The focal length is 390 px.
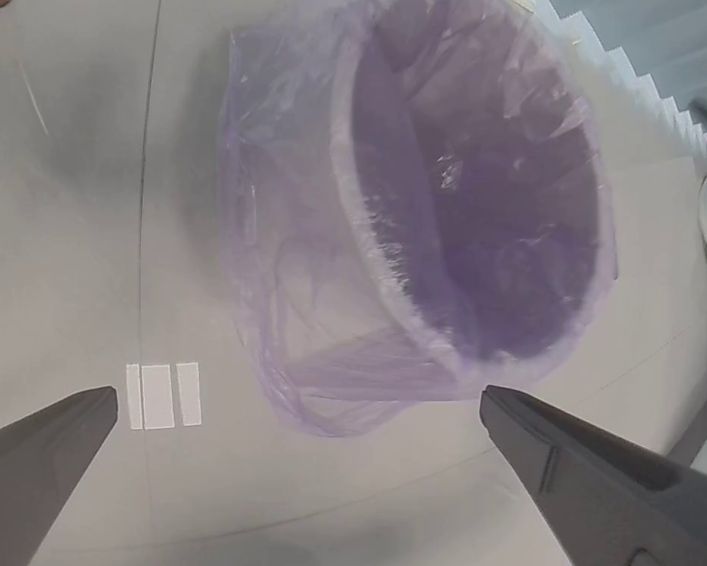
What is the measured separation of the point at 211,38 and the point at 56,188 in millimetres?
215

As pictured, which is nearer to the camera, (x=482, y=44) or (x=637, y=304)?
(x=482, y=44)

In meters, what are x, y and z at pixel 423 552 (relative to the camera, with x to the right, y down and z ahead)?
(0.101, 0.360, 0.484)

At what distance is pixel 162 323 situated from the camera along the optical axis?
318mm

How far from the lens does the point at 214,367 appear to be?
0.343m

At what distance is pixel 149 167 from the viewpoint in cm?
30.5

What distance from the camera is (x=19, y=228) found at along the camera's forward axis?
24.8cm

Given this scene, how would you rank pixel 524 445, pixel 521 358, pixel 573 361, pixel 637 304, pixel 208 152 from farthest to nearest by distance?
pixel 637 304, pixel 573 361, pixel 208 152, pixel 521 358, pixel 524 445

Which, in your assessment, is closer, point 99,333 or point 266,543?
point 99,333

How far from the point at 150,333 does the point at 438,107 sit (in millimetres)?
304

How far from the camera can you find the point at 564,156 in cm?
25.9

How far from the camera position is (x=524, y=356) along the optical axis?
0.198 metres

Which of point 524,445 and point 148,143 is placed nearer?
point 524,445

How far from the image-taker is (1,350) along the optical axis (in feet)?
0.802

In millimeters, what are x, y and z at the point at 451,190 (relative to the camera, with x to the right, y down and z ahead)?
(82, -74, 315)

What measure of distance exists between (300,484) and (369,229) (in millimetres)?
337

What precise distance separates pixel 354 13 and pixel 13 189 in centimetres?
30.4

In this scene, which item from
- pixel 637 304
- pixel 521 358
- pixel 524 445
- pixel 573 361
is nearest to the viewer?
pixel 524 445

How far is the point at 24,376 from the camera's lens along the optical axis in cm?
25.6

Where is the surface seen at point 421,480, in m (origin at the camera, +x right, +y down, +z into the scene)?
(0.088, 0.245, 0.475)

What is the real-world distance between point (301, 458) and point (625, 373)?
0.770 meters

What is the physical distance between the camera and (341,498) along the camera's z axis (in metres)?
0.416

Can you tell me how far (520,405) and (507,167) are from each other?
0.243 metres
